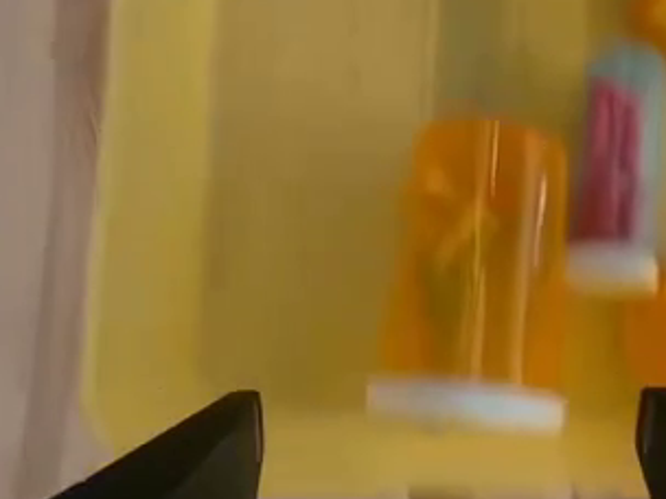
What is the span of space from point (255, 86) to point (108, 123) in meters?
0.04

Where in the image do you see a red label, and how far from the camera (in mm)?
(623,171), 171 mm

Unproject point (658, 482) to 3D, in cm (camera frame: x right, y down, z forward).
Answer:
(4.5, 3.2, 9.2)

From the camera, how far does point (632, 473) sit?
0.17 metres

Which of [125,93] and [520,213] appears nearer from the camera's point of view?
[520,213]

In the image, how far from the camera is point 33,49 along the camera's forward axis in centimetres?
18.0

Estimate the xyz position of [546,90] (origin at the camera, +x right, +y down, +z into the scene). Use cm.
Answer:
(5.6, -4.1, 18.4)

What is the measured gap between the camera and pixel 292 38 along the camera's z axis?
7.23 inches

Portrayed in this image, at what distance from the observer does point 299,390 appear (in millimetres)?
170

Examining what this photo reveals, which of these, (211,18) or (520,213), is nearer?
(520,213)

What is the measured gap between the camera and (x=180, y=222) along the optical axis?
175mm

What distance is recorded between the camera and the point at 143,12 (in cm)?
18.3

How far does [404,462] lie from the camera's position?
168 millimetres

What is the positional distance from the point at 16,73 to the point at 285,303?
0.279 feet

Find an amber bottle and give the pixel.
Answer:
[469,274]

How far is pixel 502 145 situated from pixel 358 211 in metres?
0.04

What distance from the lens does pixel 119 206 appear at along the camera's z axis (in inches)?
6.91

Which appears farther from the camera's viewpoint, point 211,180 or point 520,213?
point 211,180

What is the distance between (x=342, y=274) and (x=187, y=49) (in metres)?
0.07
